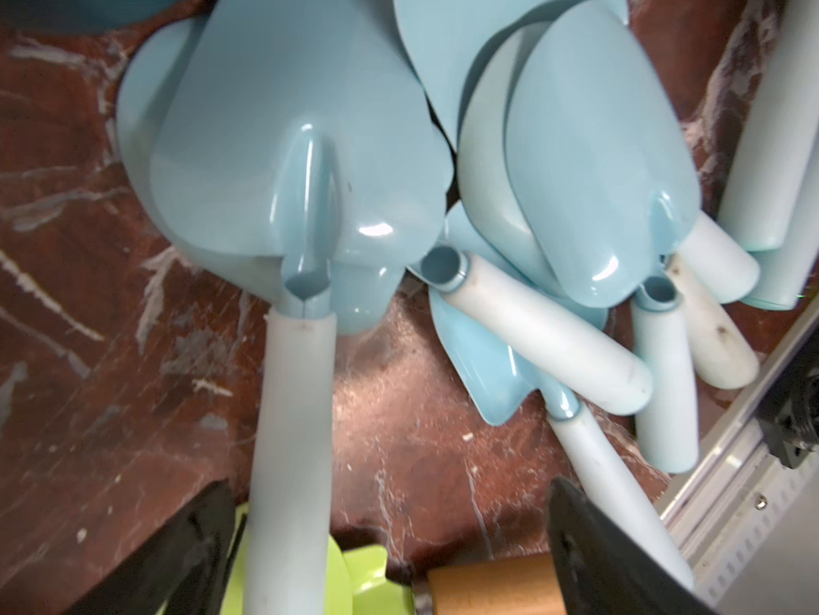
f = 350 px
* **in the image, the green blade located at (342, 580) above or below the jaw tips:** below
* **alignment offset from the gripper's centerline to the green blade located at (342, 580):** left 1.8 cm and down 6.6 cm
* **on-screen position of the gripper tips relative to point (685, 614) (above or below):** above
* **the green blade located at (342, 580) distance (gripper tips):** 7.0 cm
